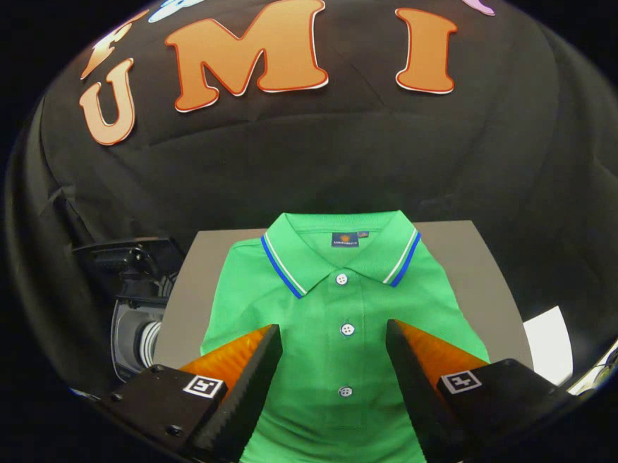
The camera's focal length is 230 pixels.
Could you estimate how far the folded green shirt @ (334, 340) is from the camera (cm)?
14.1 cm, roughly.

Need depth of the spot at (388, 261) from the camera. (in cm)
Depth: 18.6 cm.

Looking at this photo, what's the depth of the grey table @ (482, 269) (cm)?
Roughly 19.8 cm from the viewpoint.

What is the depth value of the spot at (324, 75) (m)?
0.398 m or so.

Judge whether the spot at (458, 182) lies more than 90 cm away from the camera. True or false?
false

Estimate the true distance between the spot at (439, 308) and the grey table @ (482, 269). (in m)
I get 0.102 m.

